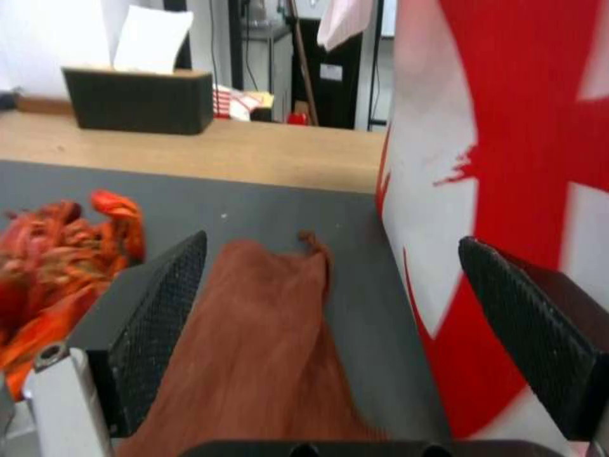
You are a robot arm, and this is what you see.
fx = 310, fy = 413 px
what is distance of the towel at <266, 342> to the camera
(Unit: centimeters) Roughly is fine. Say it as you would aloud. nineteen centimetres
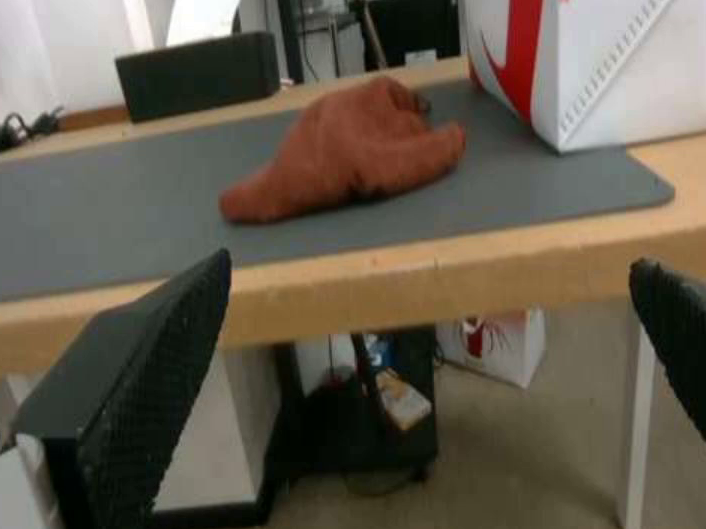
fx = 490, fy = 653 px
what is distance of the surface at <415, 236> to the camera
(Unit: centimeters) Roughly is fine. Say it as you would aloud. twenty-four centimetres
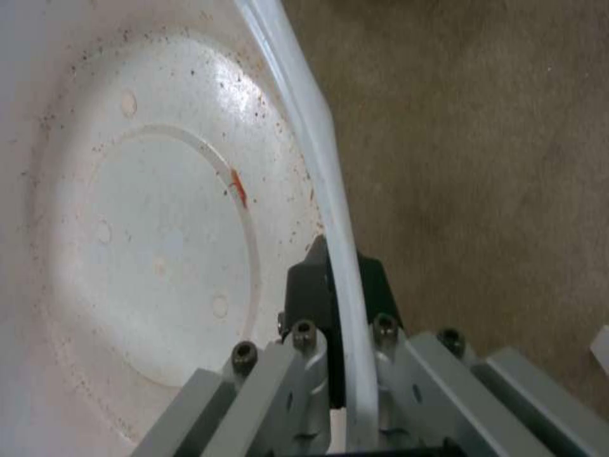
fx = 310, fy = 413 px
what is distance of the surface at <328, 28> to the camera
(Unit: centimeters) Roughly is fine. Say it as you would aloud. sixty-eight centimetres
